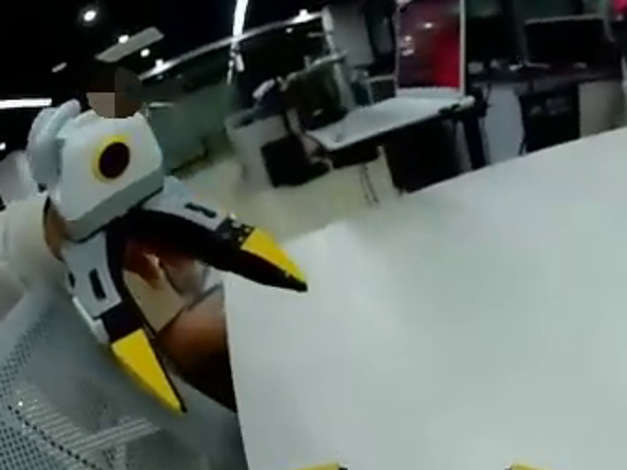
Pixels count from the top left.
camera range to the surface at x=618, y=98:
1.732 meters
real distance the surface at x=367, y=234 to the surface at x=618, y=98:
2.260 meters
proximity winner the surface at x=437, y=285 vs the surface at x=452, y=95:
the surface at x=437, y=285
